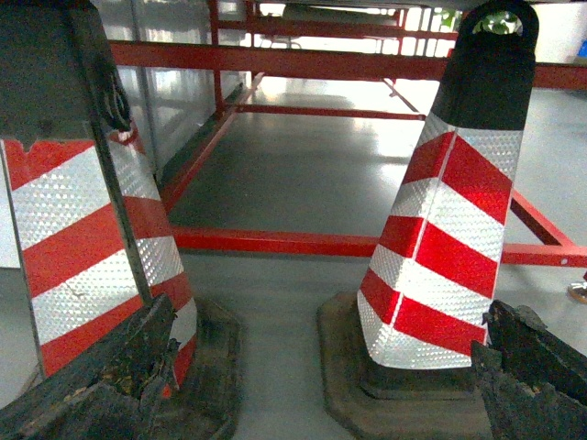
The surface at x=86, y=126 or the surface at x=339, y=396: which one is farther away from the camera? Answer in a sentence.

Between the surface at x=86, y=126 and the surface at x=339, y=396, the greater distance from the camera belongs to the surface at x=339, y=396.

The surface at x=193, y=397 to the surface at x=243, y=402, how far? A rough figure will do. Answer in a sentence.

The vector from the surface at x=193, y=397 to the surface at x=243, y=402 has a length of 106 mm.

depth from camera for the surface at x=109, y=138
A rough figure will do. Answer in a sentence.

The surface at x=109, y=138 lies at roughly 402 mm from the camera.

